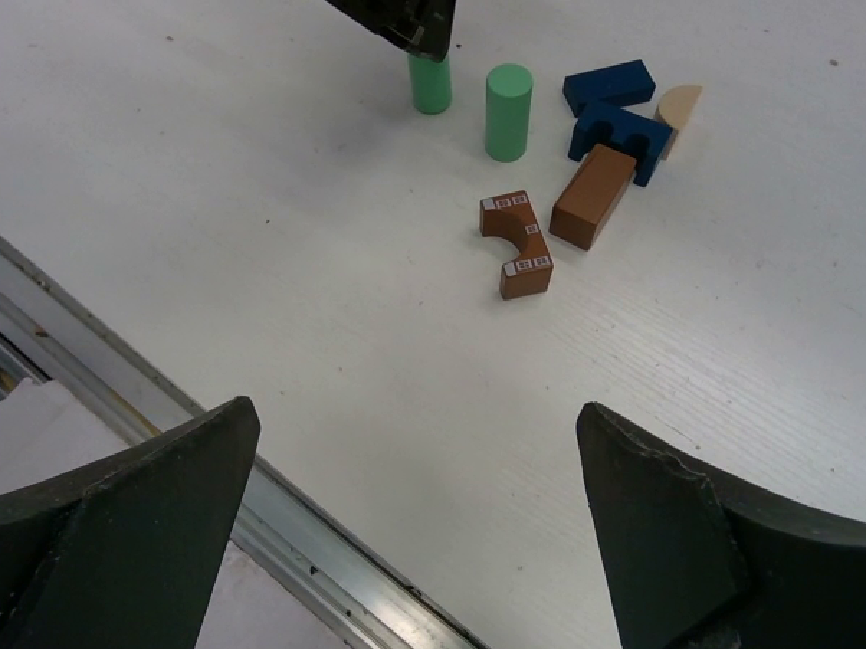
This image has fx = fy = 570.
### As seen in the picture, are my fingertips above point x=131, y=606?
yes

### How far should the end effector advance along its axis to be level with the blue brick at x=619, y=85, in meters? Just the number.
0.326

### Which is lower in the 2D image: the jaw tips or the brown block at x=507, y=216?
the jaw tips

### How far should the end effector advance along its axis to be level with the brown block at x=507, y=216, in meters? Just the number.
0.210

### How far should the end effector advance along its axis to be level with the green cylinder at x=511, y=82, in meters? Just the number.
0.272

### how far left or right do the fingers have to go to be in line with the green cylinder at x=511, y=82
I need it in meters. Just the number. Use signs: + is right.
+0.050

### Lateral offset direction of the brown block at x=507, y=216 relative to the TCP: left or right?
right

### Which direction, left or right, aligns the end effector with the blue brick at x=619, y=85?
right

